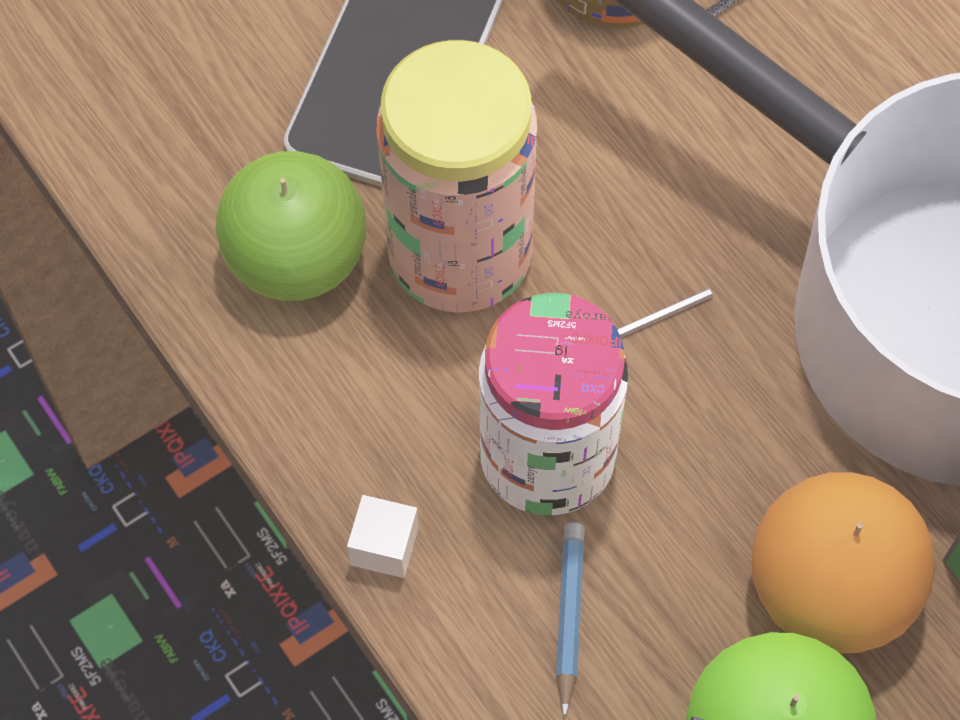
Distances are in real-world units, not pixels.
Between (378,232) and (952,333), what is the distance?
28.2 cm

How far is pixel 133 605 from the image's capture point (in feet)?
5.988

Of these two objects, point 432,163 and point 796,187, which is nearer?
point 432,163

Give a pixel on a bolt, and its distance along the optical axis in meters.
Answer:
(721, 6), 1.045 meters

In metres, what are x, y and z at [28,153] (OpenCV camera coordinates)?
(-0.227, -0.104, 1.017)

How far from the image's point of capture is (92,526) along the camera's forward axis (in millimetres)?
1857

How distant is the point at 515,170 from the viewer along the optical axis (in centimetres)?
87.4

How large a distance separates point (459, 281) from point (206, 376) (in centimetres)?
13.1

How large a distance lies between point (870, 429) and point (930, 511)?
0.158 ft

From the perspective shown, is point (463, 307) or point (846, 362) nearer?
point (846, 362)

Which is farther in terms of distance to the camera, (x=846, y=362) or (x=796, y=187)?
(x=796, y=187)

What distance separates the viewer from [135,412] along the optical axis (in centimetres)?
185.0

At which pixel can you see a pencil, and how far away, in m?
[570, 610], 0.905 m

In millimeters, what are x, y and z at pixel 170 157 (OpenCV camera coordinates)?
(-156, -102, 1016)

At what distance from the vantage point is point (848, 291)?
38.50 inches

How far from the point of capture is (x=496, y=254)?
928mm

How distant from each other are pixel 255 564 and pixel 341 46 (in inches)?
34.99

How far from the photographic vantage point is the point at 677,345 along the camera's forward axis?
38.21 inches

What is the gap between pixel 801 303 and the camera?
0.949 metres
